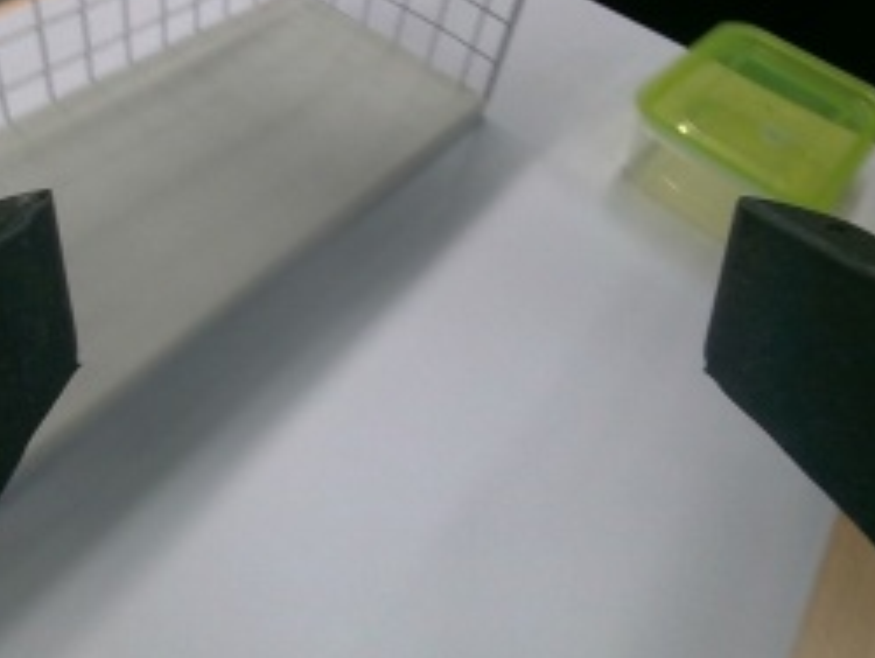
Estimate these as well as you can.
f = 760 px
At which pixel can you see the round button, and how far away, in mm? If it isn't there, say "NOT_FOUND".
NOT_FOUND
Judging by the image, how wide do you think the translucent green tub is? If it isn't there, say "NOT_FOUND".
111 mm
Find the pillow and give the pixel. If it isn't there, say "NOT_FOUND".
NOT_FOUND
